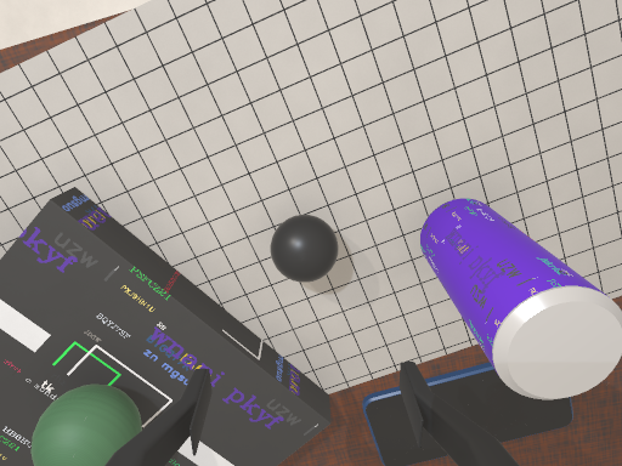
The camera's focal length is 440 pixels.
Q1. Is the phone located at (470, 398) more in the foreground than the box located at (136, 342)?
[A] No
[B] Yes
A1. A

Q2. Let me know the depth of the can located at (522, 302).
[A] 81 mm
[B] 118 mm
[C] 172 mm
[D] 250 mm
A2. C

Q3. Find the distance between the ball located at (304, 248) and the camera.
[A] 259 mm
[B] 404 mm
[C] 631 mm
A3. A

Q4. What's the distance to the spot at (125, 226) from the camera position?
[A] 143 mm
[B] 620 mm
[C] 68 mm
[D] 297 mm
A4. D

Q5. For the spot at (309, 69) and the spot at (510, 287), which is farther from the camera?
[A] the spot at (309, 69)
[B] the spot at (510, 287)
A5. A

Q6. What's the distance between the can located at (522, 302) and the box located at (136, 342)?
[A] 235 mm
[B] 66 mm
[C] 35 mm
[D] 124 mm
A6. A

Q7. Which is closer to the camera if you compare the spot at (67, 83) and the spot at (582, 312)?
[A] the spot at (67, 83)
[B] the spot at (582, 312)
A7. B

